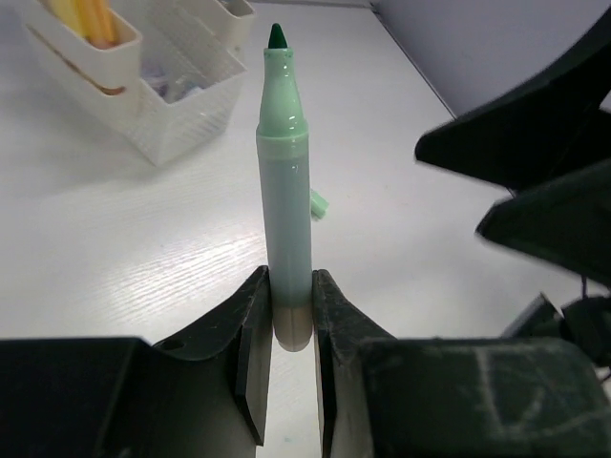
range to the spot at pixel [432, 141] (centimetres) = 17
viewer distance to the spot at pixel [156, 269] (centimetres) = 38
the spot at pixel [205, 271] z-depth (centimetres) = 40
